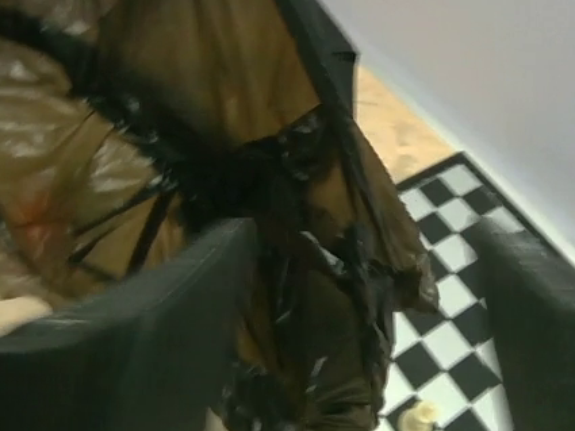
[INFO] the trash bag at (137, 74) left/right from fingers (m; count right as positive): -0.090
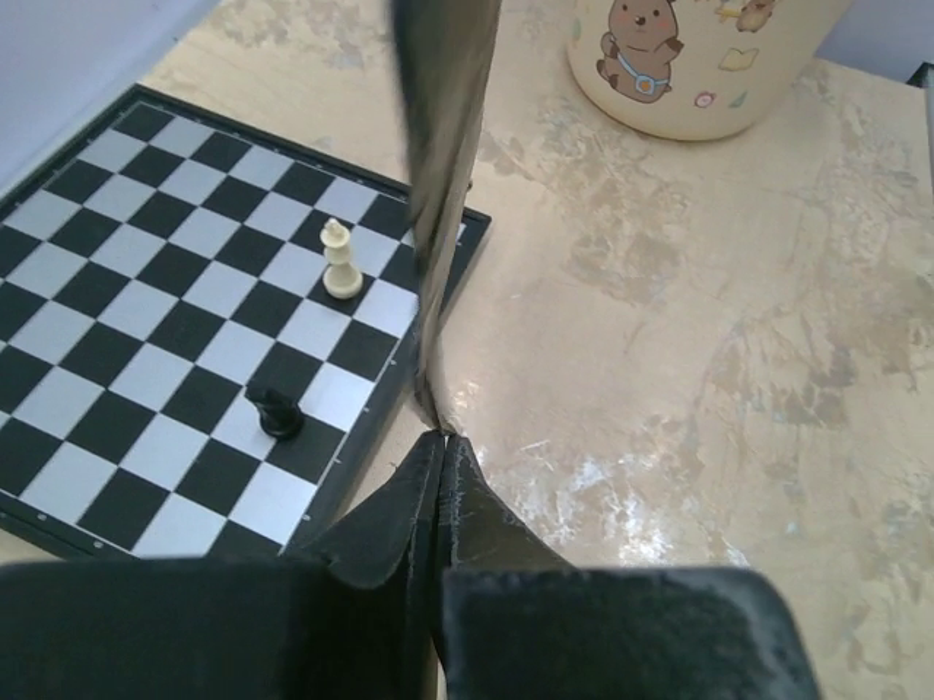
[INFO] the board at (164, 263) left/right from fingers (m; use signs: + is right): -0.201
